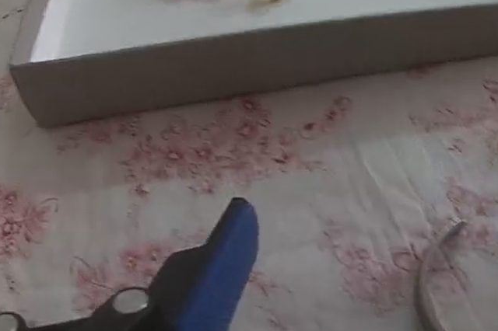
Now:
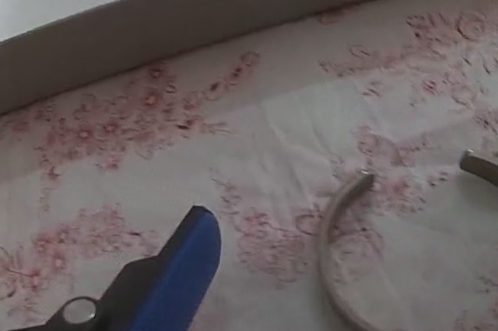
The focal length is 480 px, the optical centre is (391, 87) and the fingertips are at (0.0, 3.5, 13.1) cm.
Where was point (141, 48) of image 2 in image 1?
[234, 79]
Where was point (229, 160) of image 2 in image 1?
[328, 197]
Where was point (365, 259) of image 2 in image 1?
[453, 294]
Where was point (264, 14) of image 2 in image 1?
[360, 64]
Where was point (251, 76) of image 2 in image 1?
[345, 120]
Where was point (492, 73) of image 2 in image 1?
out of view
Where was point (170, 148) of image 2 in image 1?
[268, 180]
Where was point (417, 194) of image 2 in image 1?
[496, 241]
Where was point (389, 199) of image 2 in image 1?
[473, 243]
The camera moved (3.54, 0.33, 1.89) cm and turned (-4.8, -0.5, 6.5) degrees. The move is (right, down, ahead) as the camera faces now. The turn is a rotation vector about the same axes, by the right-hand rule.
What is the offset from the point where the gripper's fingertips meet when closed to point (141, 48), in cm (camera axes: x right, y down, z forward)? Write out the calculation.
In image 1: (234, 79)
Lens distortion: too large to triangulate
Depth ≈ 16.2 cm
Right of the camera ≈ -9.4 cm
Down from the camera ≈ -1.5 cm
Offset = (right, down, depth) - fingertips = (-9.4, -1.5, 16.2) - (0.0, 3.5, 13.1) = (-9.4, -5.0, 3.1) cm
Is that point where the fingertips would close? no
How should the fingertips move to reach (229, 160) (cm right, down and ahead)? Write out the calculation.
In image 1: (328, 197)
Lens distortion: small
With the camera's turn undone = (328, 197) rotated by (4.8, 0.5, -6.5) degrees = (344, 161)
Disparity in x = 344 - 229 = 115 px
Pixels from centre = 344 - 391 = -47 px
Depth = (focal length · move right - pixels from centre · move ahead) / disparity = (480 · 3.54 - (-47) · 1.89) / 115 = (1699.2 - (-88.83)) / 115 = 1788.03 / 115 = 15.5 cm
Right of the camera ≈ -5.5 cm
Down from the camera ≈ 2.5 cm
Offset = (right, down, depth) - fingertips = (-5.5, 2.5, 15.5) - (0.0, 3.5, 13.1) = (-5.5, -1.0, 2.4) cm
Is that point where the fingertips would close? no
